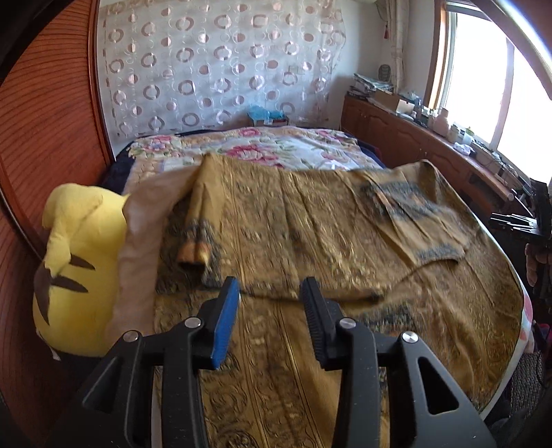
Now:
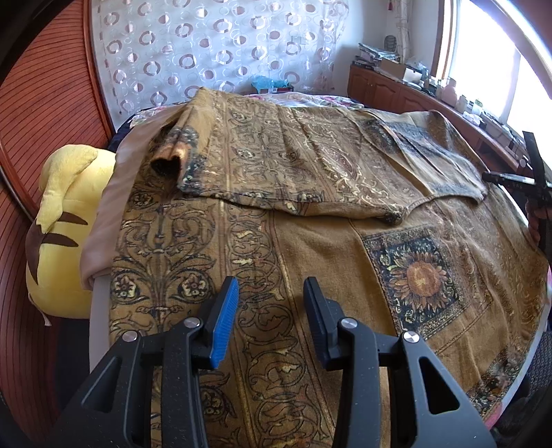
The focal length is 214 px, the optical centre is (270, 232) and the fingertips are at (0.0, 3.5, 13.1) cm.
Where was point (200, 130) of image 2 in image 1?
[214, 218]
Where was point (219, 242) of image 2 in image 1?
[239, 328]
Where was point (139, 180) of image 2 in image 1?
[161, 264]
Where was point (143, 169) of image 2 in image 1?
[164, 254]
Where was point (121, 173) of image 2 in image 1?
[137, 243]
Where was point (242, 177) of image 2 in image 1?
[253, 265]
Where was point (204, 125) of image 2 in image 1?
[216, 210]
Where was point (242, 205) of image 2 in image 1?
[255, 295]
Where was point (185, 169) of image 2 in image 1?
[207, 267]
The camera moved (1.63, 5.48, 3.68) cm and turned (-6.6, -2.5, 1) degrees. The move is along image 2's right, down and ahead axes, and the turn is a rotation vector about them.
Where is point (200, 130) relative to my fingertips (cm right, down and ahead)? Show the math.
Same point in image 1: (214, 218)
Lens distortion: too large to triangulate
Depth by eye ≈ 17.0 cm
Right of the camera ≈ -6.3 cm
Down from the camera ≈ -9.2 cm
Offset = (right, down, depth) - fingertips = (-6.3, -9.2, 17.0) - (0.0, 3.5, 13.1) = (-6.3, -12.7, 3.9) cm
If I closed now, would that point be between the fingertips? no
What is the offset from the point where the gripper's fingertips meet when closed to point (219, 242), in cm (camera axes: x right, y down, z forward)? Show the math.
Same point in image 1: (239, 328)
Lens distortion: too large to triangulate
Depth by eye ≈ 13.7 cm
Right of the camera = (x - centre x) * depth / focal length = (219 - 270) * 13.7 / 214 = -3.3 cm
Down from the camera = (y - centre y) * depth / focal length = (242 - 232) * 13.7 / 214 = 0.6 cm
Offset = (right, down, depth) - fingertips = (-3.3, 0.6, 13.7) - (0.0, 3.5, 13.1) = (-3.3, -2.9, 0.6) cm
If I closed now, would that point be between the fingertips? no
